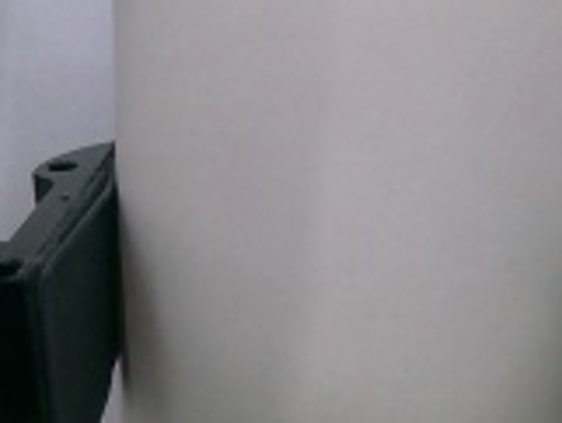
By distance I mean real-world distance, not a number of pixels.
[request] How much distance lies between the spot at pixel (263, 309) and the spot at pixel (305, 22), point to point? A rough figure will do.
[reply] I'd say 1 inch.
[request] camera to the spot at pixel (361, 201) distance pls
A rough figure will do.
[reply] Its depth is about 3 inches.
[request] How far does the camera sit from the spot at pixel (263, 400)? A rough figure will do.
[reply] It's about 3 inches away.
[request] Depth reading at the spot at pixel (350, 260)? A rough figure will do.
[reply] About 3 inches from the camera.
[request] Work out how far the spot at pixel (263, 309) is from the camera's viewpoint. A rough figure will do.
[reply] Roughly 3 inches from the viewpoint.
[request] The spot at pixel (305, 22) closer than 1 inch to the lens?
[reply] no
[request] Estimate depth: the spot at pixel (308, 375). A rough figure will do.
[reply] I'd say 3 inches.
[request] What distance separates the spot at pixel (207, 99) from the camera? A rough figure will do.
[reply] 3 inches.
